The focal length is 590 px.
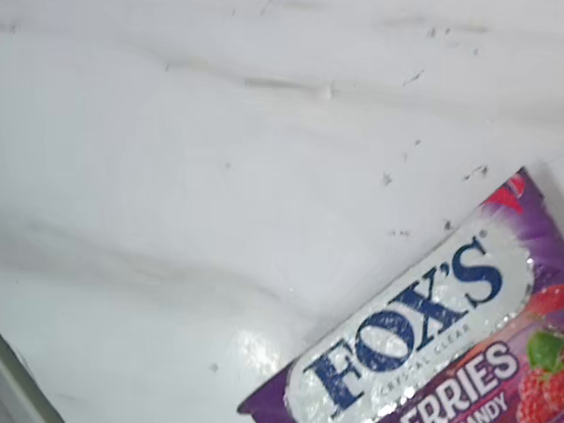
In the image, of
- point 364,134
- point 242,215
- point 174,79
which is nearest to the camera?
point 364,134

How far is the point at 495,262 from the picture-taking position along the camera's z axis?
0.626ft

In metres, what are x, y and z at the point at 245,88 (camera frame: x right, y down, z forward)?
(-0.013, -0.052, 0.277)

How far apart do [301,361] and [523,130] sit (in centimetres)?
11.6

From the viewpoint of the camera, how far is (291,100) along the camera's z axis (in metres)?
0.266

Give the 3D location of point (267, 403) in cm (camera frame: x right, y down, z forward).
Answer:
(-0.3, 6.4, 22.6)

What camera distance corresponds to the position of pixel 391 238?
9.23 inches

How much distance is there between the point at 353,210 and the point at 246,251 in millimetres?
50

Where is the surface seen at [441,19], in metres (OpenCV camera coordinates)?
(0.067, -0.075, 0.238)

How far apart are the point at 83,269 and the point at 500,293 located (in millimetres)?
193

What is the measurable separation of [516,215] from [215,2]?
6.86 inches

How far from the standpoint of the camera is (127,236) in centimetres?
29.4

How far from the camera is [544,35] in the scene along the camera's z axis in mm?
216

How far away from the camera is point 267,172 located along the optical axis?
0.266 meters

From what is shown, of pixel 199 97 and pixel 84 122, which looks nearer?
pixel 199 97

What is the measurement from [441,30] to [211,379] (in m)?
0.165

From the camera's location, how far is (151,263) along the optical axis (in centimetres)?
28.6

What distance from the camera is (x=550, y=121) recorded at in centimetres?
21.0

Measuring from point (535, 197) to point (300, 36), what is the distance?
12.8 cm

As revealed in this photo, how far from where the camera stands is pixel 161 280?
0.925 ft

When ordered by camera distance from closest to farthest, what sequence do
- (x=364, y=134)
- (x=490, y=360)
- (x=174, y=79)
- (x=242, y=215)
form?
(x=490, y=360), (x=364, y=134), (x=242, y=215), (x=174, y=79)

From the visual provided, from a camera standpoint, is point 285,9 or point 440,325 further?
point 285,9

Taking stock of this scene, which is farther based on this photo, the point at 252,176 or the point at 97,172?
the point at 97,172
